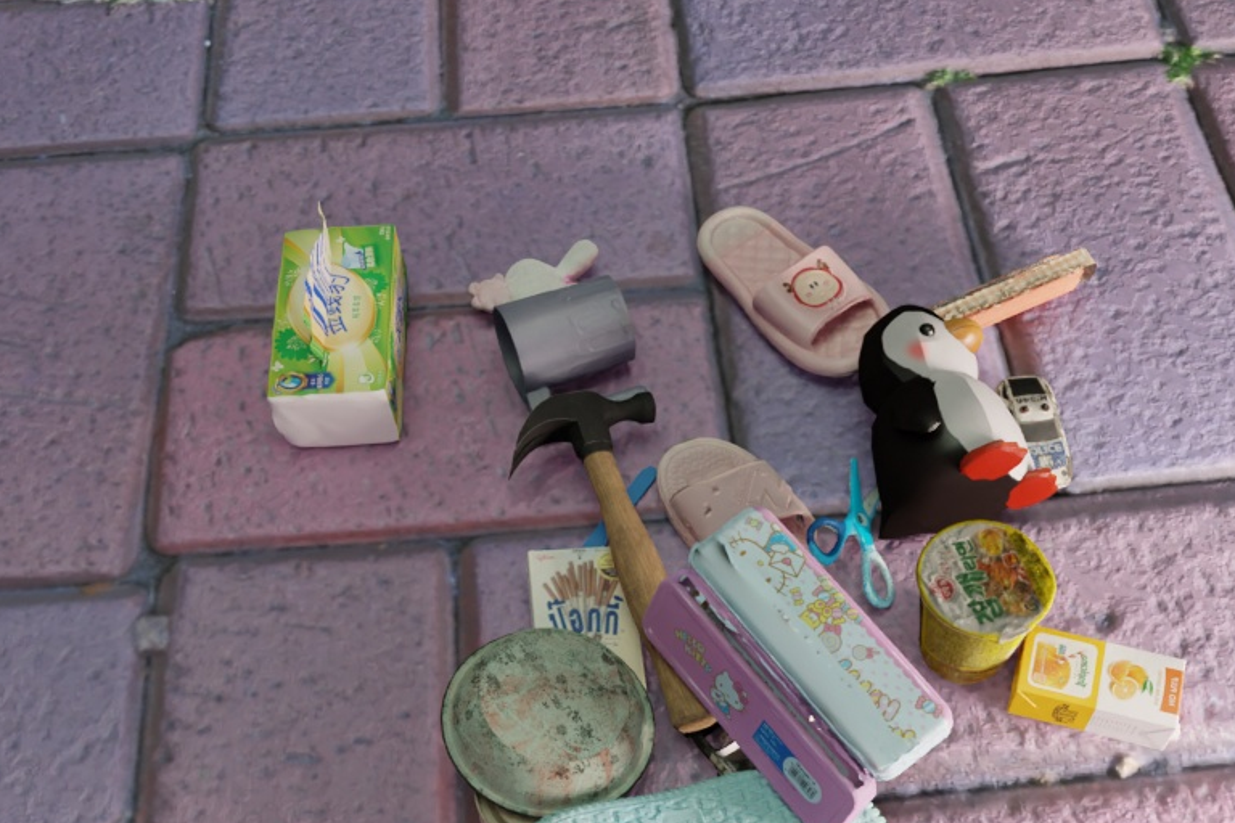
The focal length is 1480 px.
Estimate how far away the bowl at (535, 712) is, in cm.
106.4
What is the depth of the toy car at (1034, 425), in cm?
123.0
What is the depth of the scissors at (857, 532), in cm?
117.7
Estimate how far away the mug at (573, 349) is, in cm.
127.5
